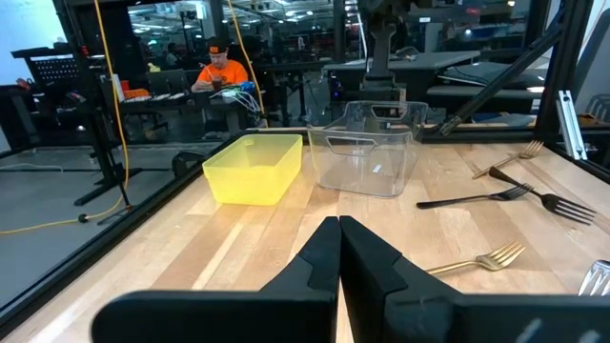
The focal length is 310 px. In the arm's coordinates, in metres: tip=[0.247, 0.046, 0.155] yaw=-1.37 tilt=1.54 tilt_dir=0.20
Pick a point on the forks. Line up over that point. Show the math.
Forks: at (498, 258)
Where the gripper would land: below the image
Offset right in the image ≈ 0.191 m
Offset up in the image ≈ 0.186 m
Image right, in the arm's axes = (cos(yaw), sin(yaw)) = (cos(-1.37), sin(-1.37)) = (0.199, -0.980)
Image up, in the arm's axes = (-sin(yaw), cos(yaw)) = (0.980, 0.199)
Move = offset right × image right + offset up × image up = 0.191 × (0.199, -0.980) + 0.186 × (0.980, 0.199) = (0.220, -0.150) m
New position = tip + move = (0.247, 0.046) + (0.220, -0.150) = (0.467, -0.104) m
Distance to move = √(0.220² + (-0.150)²) = 0.266 m
Lined up before the move (within 0.02 m)? 0.266 ≥ 0.02, so no
